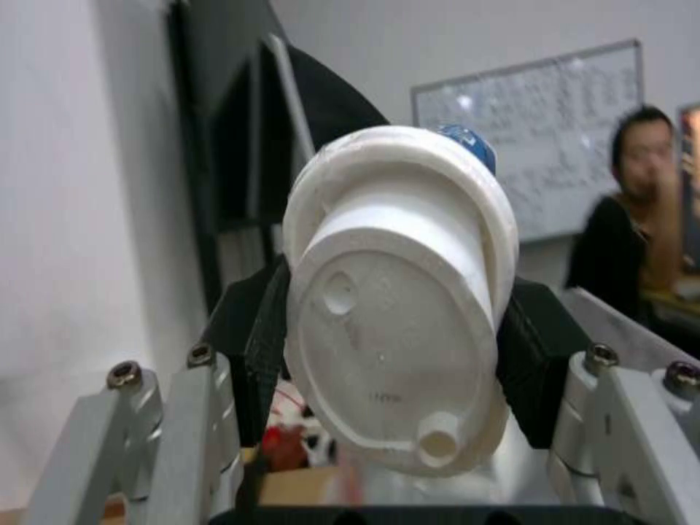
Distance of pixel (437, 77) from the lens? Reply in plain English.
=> The depth is 247 centimetres.
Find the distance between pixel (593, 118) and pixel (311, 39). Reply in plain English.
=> About 197 centimetres apart.
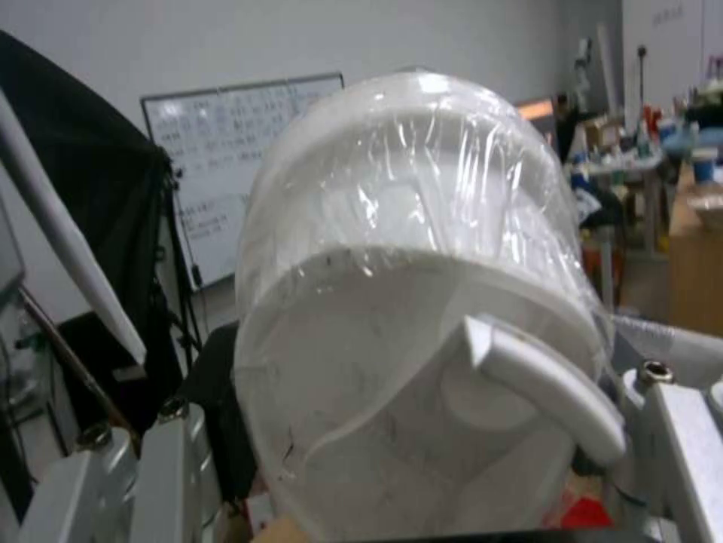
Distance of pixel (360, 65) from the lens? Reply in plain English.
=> The depth is 277 centimetres.
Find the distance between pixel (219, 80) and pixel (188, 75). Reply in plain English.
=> About 18 centimetres apart.
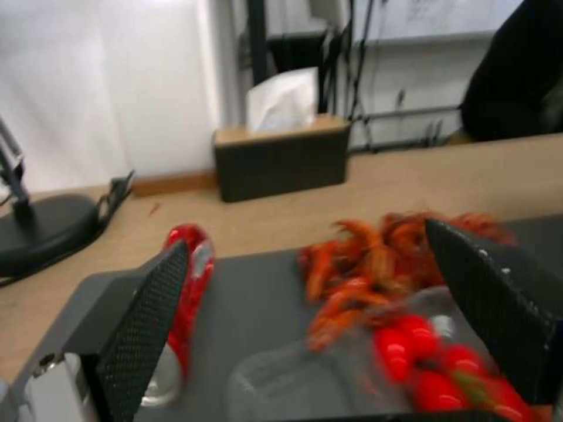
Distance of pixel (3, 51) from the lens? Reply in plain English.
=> The depth is 49 centimetres.
